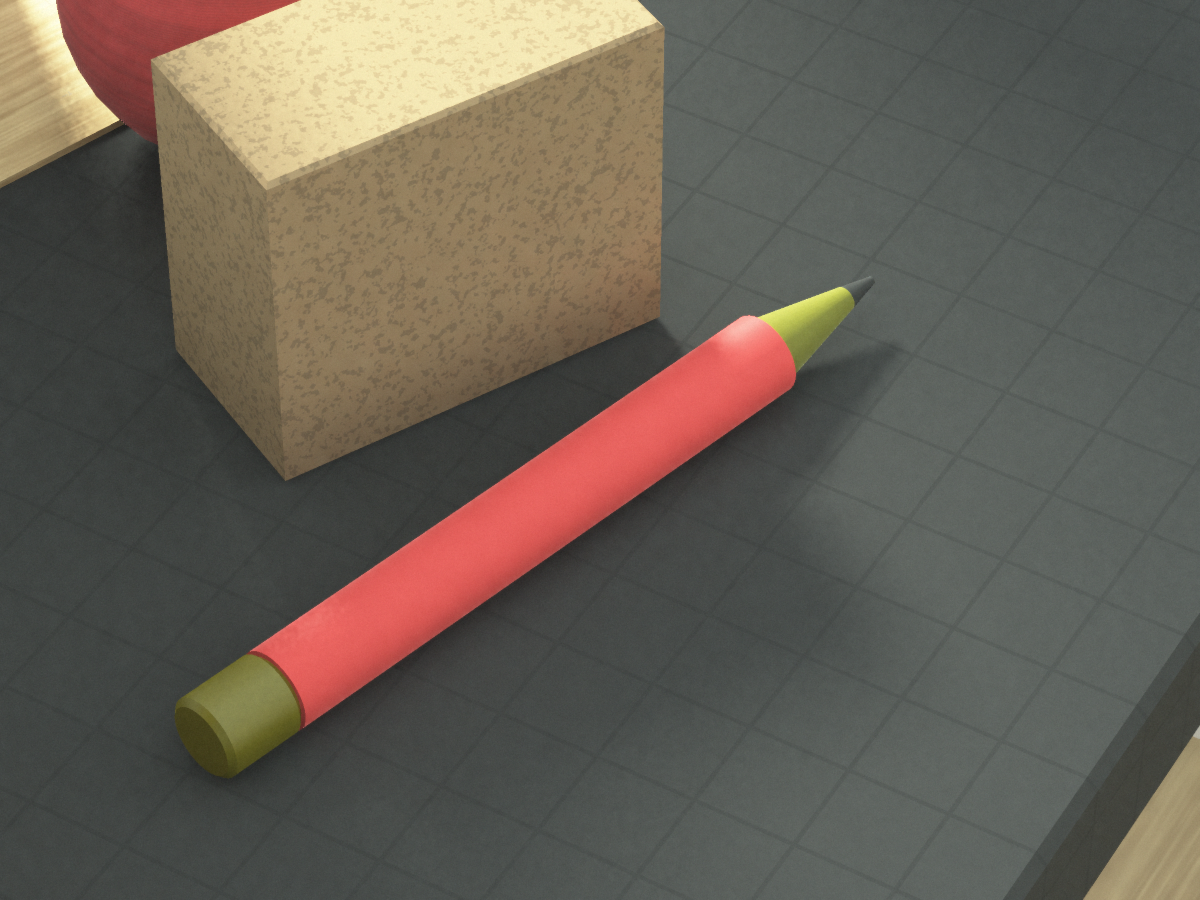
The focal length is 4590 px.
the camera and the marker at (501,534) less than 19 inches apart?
nope
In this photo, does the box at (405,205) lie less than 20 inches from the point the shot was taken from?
nope
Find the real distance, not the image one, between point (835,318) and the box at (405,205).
3.2 inches
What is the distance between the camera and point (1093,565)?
28.2 inches
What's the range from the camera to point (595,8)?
28.1 inches
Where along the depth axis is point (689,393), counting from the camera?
28.5 inches
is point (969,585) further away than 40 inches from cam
nope
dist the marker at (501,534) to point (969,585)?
2.9 inches
